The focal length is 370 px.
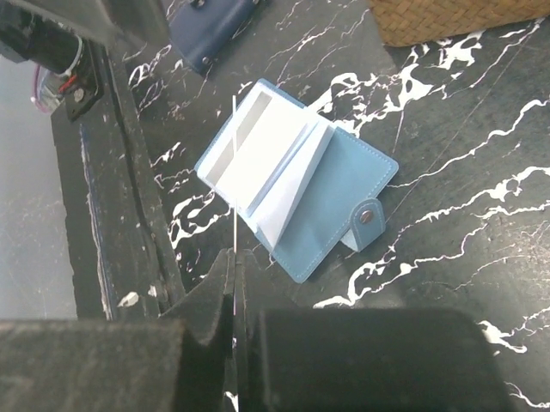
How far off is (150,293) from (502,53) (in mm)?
335

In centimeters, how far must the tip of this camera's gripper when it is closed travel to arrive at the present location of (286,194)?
13.6

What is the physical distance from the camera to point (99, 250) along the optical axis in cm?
39.9

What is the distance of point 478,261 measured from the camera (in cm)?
22.4

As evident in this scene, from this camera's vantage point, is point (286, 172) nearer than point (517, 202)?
No

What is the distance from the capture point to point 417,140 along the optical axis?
0.845 feet

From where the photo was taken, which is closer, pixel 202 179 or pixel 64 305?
pixel 202 179

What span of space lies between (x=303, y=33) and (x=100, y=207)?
0.291 m

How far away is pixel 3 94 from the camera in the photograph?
650 mm

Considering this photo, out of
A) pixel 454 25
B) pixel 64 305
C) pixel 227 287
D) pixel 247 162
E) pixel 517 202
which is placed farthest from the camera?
pixel 64 305

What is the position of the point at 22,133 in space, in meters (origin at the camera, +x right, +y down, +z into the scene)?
(-0.411, -0.119, 0.570)

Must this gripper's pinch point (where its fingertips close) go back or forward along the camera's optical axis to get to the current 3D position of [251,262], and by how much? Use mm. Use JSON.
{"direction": "back", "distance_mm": 23}

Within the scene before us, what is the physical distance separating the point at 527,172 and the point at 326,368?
0.239 meters

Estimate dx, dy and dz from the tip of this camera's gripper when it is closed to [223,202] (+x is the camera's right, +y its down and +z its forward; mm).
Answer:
(-24, -22, 180)

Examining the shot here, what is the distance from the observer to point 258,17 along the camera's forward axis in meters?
0.359

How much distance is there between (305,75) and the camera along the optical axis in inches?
12.42

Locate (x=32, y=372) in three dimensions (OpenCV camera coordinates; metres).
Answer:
(-0.020, 0.014, 0.029)

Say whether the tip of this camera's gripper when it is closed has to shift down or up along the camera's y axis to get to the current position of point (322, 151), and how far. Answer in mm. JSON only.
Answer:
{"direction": "up", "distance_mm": 58}

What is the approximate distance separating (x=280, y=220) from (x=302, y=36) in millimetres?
167

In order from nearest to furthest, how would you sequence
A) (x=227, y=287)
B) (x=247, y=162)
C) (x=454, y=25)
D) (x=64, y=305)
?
(x=227, y=287), (x=454, y=25), (x=247, y=162), (x=64, y=305)

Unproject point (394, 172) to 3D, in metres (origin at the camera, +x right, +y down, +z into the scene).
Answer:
(0.075, -0.021, 0.245)

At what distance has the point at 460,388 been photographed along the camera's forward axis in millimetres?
31

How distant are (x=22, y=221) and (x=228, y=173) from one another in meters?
0.386

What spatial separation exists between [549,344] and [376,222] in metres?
0.107

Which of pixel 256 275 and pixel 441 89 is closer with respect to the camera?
pixel 256 275

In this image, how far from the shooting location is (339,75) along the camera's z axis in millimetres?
299

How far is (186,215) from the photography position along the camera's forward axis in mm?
347
